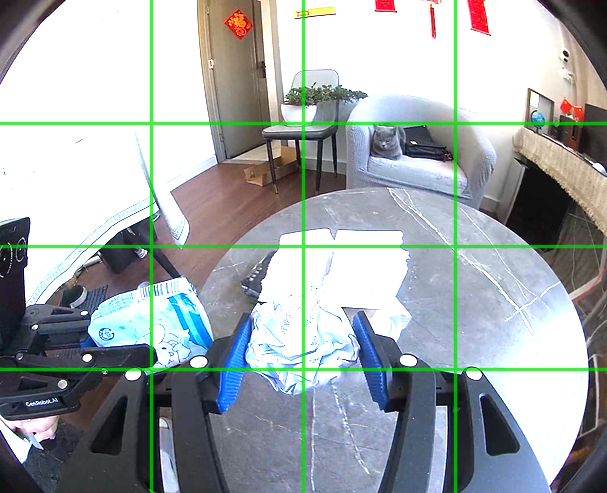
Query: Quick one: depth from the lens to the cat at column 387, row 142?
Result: 86.2 cm
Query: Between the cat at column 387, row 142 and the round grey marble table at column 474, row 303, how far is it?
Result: 88.0 cm
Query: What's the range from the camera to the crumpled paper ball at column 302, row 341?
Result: 9.3 cm
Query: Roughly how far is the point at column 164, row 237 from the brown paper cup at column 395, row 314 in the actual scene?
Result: 142.8 cm
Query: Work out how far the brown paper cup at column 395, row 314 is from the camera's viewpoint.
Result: 14.5 cm
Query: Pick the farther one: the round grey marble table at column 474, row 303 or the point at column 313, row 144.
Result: The point at column 313, row 144
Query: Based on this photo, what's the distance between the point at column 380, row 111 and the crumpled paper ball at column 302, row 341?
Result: 134.0 cm
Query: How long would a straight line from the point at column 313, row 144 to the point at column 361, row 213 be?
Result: 156.4 cm
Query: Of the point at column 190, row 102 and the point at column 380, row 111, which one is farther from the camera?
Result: The point at column 190, row 102
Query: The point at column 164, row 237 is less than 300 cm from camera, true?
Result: Yes
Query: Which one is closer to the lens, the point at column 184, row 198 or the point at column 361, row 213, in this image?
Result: The point at column 361, row 213
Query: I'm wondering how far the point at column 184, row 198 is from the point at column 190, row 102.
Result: 96.6 cm
